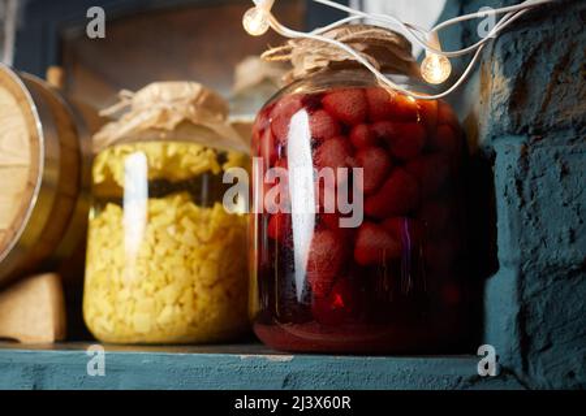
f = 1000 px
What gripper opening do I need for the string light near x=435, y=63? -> about 2.1 centimeters
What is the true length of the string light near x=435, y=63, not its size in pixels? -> about 3.8 centimeters
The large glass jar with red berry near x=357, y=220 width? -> about 15.7 centimeters
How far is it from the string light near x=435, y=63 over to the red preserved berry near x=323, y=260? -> about 16.6 centimeters
